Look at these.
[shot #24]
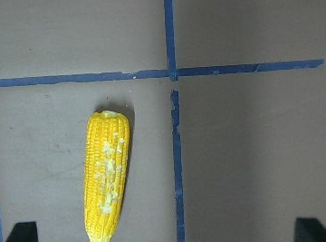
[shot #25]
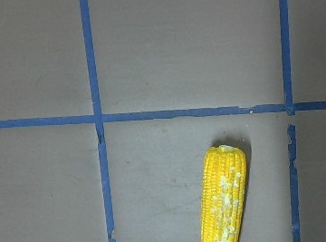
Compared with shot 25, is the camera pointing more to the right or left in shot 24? Right.
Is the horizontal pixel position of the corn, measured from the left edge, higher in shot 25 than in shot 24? Yes.
